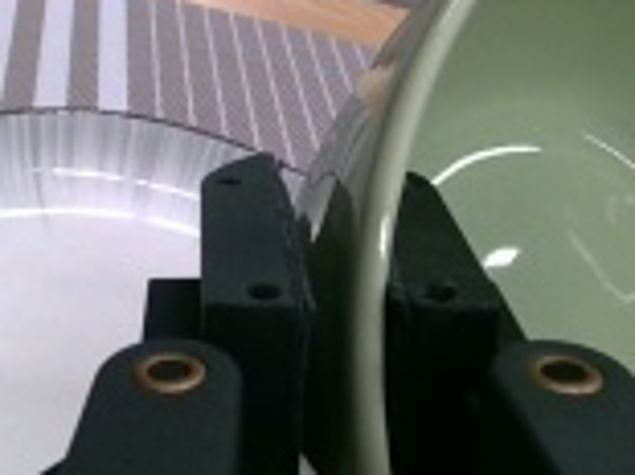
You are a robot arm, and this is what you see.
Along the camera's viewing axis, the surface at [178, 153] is 27 cm out.
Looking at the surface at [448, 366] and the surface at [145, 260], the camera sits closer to the surface at [448, 366].
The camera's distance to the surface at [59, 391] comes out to 22 cm.
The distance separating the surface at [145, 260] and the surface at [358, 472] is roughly 19 cm.
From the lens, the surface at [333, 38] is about 43 cm away.
